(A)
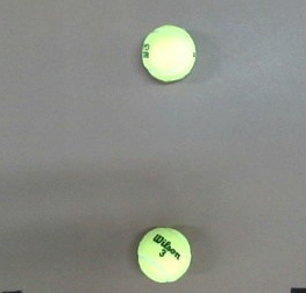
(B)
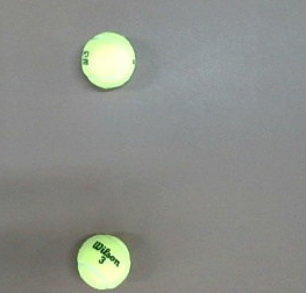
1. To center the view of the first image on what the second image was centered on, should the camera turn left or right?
Right
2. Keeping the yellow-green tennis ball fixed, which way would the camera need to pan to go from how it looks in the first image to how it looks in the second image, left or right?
Right
